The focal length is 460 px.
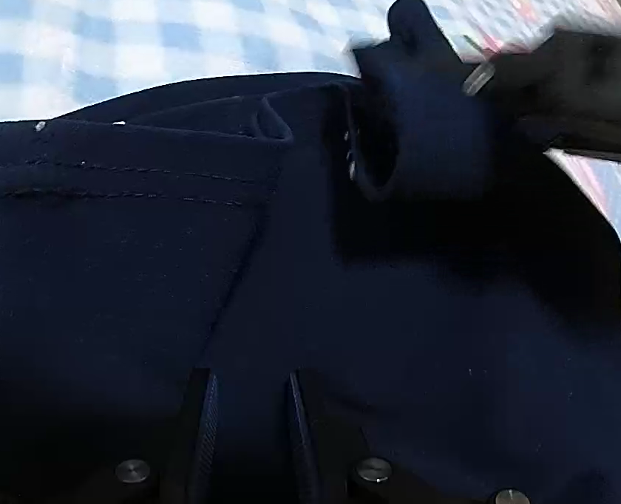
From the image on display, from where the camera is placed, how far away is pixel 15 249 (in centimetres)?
10.1

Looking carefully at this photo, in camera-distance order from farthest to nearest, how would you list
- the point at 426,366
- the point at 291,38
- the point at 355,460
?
the point at 291,38
the point at 426,366
the point at 355,460

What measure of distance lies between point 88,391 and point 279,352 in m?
0.06

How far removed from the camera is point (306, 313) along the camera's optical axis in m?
0.14

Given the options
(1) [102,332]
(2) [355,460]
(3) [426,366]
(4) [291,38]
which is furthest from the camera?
(4) [291,38]

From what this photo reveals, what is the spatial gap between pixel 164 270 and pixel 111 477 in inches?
2.52

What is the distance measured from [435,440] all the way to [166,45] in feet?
0.59

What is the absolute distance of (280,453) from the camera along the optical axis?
0.380ft

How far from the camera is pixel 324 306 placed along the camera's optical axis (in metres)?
0.14

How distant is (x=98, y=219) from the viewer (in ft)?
0.38

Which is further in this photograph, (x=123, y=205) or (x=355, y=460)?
(x=123, y=205)

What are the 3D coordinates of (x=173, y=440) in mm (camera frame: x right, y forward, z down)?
(-27, 83, 38)

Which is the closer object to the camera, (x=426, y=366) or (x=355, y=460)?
(x=355, y=460)

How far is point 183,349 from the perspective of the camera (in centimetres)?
12.0

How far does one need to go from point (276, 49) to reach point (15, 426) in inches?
7.25

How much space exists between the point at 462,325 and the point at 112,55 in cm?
16.5

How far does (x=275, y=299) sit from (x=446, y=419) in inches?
2.86

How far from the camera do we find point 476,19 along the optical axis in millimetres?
355

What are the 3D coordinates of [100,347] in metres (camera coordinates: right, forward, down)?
(-0.054, 0.108, 0.025)

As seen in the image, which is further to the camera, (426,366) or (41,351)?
(426,366)

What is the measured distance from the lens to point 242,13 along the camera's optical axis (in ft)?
0.65

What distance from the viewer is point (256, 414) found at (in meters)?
0.12

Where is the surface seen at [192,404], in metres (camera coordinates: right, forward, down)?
(-0.026, 0.096, 0.034)
